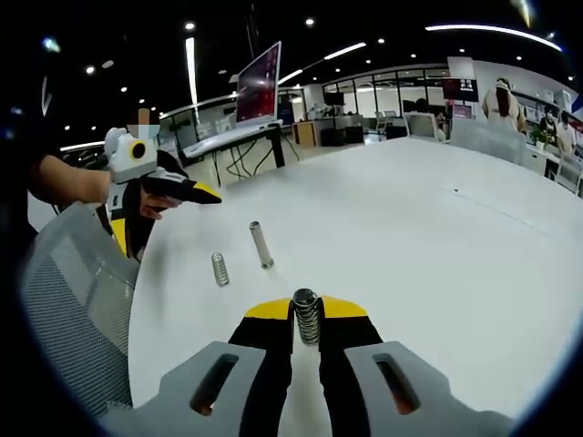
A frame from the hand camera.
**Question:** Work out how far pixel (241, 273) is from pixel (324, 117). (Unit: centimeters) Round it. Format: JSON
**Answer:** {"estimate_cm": 555}

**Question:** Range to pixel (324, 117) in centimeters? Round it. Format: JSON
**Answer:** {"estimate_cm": 495}

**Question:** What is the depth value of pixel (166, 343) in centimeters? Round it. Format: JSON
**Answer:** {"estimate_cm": 13}

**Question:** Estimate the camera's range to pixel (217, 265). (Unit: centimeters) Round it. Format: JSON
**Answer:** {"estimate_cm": 22}

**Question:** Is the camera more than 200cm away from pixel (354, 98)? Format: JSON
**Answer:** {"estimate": true}

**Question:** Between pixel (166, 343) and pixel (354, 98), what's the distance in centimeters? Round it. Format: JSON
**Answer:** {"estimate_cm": 651}

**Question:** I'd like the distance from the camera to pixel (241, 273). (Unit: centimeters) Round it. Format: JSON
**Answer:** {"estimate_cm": 22}

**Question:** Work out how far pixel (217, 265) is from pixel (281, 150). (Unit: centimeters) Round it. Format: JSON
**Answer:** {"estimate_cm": 56}

